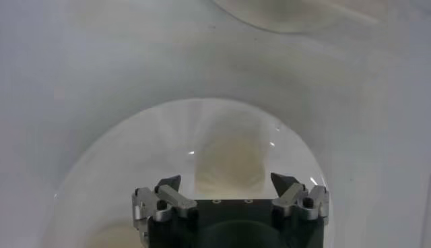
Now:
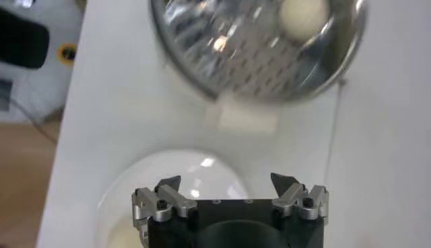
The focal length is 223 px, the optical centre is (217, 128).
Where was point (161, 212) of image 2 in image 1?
on the gripper
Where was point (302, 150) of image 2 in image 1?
[399, 106]
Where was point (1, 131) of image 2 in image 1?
out of view
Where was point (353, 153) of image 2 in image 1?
out of view
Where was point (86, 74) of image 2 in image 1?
out of view
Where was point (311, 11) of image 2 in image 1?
out of view
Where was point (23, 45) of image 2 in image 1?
out of view
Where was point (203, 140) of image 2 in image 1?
[243, 86]
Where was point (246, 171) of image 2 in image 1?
[316, 140]
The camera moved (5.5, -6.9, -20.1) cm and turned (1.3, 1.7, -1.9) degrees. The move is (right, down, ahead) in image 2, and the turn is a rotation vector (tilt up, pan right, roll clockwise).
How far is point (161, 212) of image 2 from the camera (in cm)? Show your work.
Same point in image 1: it moves with the camera, so can't triangulate
Depth ~ 14.1 cm
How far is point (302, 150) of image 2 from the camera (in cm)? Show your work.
Same point in image 1: (399, 106)
Lens distortion: small
Without the rotation = (399, 106) rotated by (-1.3, -1.7, 1.9) degrees = (388, 117)
Disparity in x = 388 - 302 = 86 px
Pixels from centre = 388 - 217 = 171 px
Depth = (focal length * move right - pixels from centre * move ahead) / disparity = (223 * 5.5 - 171 * (-20.1)) / 86 = (1226.5 - (-3437.1)) / 86 = 4663.6 / 86 = 54.2 cm
